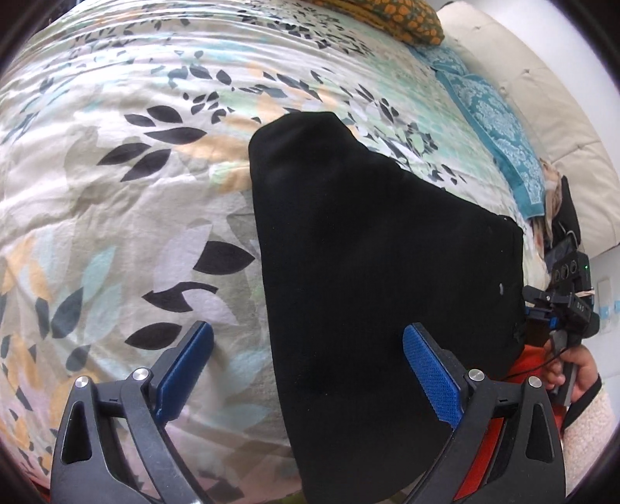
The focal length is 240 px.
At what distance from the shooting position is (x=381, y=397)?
11.9cm

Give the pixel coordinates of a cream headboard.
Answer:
[550,97]

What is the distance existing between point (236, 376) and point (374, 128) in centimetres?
28.9

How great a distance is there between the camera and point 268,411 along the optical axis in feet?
0.35

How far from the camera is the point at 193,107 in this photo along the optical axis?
0.15 m

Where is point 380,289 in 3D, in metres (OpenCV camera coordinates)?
(0.044, 0.020, 0.136)

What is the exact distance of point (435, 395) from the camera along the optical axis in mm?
73

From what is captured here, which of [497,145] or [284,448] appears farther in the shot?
[497,145]

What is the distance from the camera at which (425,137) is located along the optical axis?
32.3 cm

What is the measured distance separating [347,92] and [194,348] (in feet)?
1.08

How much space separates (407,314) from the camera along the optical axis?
13.8cm

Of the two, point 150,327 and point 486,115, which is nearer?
point 150,327

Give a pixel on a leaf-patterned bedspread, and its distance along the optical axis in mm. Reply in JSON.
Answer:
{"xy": [117, 194], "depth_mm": 107}

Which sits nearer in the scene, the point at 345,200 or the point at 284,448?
the point at 284,448

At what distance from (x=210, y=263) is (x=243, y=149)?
0.09m

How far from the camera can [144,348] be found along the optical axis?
0.09 meters

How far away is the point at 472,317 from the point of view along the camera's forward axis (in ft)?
0.51

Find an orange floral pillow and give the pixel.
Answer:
[395, 20]

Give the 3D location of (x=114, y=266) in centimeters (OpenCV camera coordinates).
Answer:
(-10.3, 0.5, 9.7)

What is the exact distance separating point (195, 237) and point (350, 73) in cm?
36.8
